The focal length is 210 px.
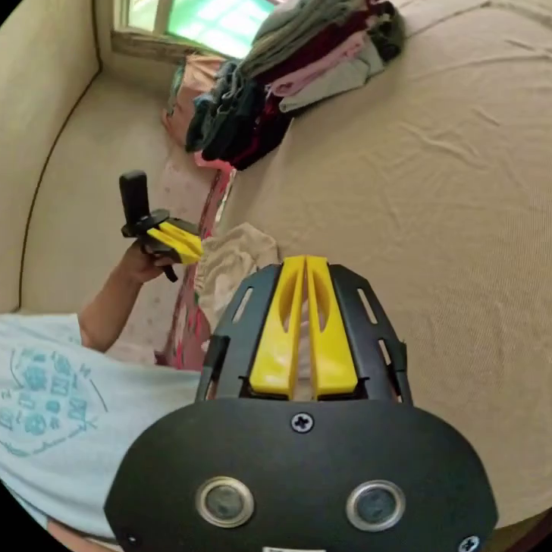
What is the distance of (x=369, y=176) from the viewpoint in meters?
0.268

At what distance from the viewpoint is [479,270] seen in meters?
0.133

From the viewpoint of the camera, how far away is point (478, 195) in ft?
0.445

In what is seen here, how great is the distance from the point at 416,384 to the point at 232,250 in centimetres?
58.0

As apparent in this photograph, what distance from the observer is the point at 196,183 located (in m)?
2.301

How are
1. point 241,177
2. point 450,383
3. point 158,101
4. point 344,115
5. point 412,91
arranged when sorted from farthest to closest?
point 158,101 > point 241,177 > point 344,115 > point 412,91 > point 450,383

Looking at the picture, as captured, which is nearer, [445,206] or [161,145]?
[445,206]

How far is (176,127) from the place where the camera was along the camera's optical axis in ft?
6.005

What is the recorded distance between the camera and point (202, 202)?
7.815ft

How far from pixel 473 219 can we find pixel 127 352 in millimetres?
3172

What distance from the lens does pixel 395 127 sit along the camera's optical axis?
233mm

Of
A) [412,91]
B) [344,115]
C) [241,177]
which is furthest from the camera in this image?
[241,177]

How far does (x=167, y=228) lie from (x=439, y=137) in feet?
1.303

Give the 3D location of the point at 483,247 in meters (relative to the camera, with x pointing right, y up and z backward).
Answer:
(0.188, 0.022, -0.132)

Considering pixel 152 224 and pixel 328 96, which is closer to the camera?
pixel 152 224

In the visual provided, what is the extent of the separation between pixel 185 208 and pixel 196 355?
176.6 cm

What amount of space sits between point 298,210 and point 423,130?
27.4cm

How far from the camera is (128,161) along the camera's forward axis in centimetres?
191.2

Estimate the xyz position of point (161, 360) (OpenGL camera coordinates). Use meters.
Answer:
(-1.502, -1.099, -2.440)

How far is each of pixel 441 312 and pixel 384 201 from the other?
0.156m

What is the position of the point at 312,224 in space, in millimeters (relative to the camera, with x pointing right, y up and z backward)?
(63, 91, -365)

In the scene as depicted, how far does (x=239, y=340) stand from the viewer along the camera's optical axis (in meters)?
0.076

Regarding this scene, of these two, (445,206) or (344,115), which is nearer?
(445,206)
